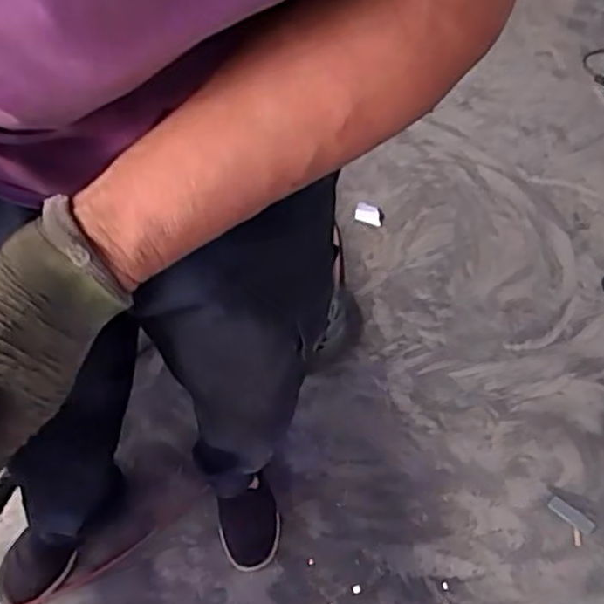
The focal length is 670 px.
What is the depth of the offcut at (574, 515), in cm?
138.6
